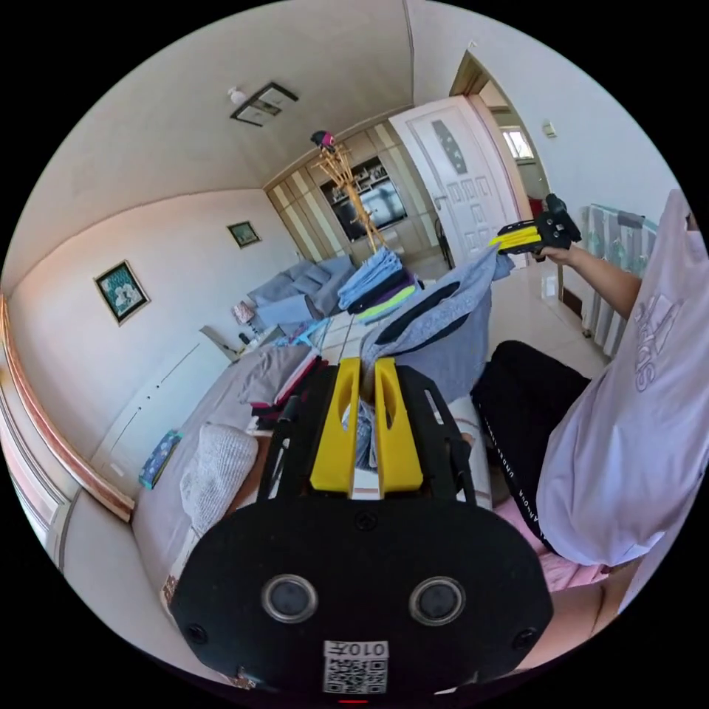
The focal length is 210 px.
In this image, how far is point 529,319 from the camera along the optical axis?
1441mm

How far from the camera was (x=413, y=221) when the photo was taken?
136.94 inches

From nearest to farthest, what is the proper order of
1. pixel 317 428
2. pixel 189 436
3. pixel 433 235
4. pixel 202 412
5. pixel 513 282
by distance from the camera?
pixel 317 428 → pixel 189 436 → pixel 202 412 → pixel 513 282 → pixel 433 235

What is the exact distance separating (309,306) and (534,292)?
8.711 feet

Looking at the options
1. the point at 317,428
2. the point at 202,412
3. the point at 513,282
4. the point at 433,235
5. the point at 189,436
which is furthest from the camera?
the point at 433,235

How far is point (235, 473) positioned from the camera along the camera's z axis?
0.517 m

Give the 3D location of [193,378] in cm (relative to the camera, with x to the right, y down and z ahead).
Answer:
(-190.0, 19.2, 197.7)

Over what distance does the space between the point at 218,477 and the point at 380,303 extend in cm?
114.3

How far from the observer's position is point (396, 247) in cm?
382.4

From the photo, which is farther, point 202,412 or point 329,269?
point 329,269

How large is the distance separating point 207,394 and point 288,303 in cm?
148.3

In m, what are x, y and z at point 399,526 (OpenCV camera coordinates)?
(0.012, 0.044, 0.045)

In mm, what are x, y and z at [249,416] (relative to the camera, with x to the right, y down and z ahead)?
(-650, 328, 1135)

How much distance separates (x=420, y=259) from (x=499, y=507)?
13.825 feet

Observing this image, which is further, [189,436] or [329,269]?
[329,269]

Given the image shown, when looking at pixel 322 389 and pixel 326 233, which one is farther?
pixel 326 233

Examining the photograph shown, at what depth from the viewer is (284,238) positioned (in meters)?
3.865

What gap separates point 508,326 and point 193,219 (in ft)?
13.888

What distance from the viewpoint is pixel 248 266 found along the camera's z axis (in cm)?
298.5

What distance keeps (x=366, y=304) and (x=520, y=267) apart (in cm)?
247.6

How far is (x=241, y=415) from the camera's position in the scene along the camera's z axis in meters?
1.190

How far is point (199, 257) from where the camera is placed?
7.230 feet

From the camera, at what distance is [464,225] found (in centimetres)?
200.1
